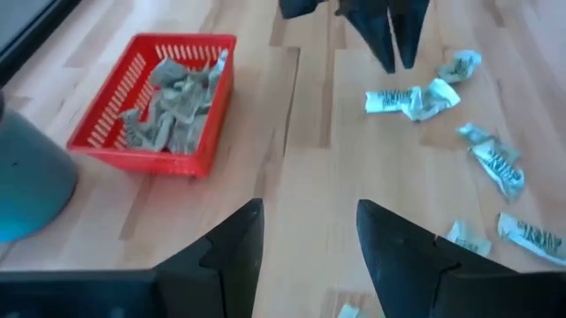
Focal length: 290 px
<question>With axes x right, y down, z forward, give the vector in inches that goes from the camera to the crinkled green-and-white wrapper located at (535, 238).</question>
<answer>7.6, 2.3, 8.6</answer>
